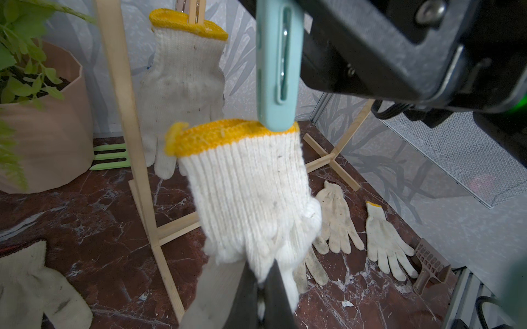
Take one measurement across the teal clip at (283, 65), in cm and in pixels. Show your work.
Physical size ~ 1.6 cm
Opposite edges: (256, 65), (300, 65)
Size in the image = 300 - 256 = 44 px
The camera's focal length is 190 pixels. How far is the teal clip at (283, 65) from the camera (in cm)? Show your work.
Distance = focal length * physical size / size in the image = 190 * 1.6 / 44 = 6.9 cm
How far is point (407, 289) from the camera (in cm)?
45.6
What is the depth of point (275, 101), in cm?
7.0
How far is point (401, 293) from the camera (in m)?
0.444
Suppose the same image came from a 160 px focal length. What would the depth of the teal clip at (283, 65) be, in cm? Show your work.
Distance = focal length * physical size / size in the image = 160 * 1.6 / 44 = 5.8 cm
